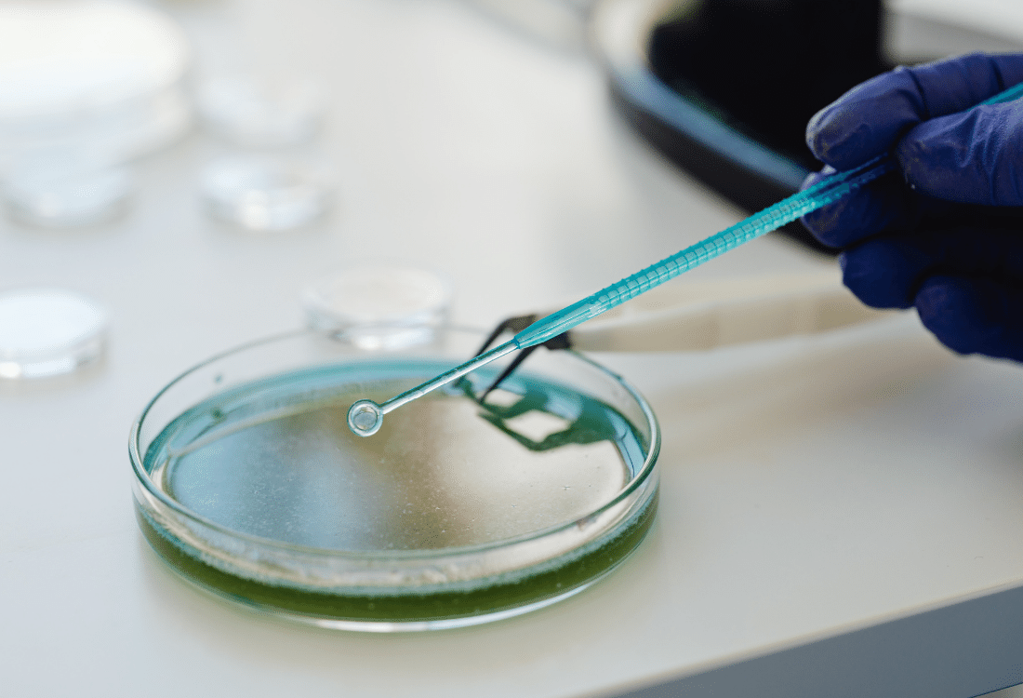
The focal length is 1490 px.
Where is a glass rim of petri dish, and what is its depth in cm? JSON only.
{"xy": [419, 558], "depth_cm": 24.1}
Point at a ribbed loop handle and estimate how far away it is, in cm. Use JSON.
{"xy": [706, 248], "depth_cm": 28.2}
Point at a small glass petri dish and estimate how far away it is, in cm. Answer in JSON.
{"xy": [391, 488], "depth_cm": 26.9}
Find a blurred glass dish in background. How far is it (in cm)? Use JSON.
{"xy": [378, 305], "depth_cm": 36.3}
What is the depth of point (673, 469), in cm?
29.4
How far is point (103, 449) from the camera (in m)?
0.302
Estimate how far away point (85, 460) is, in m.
0.298
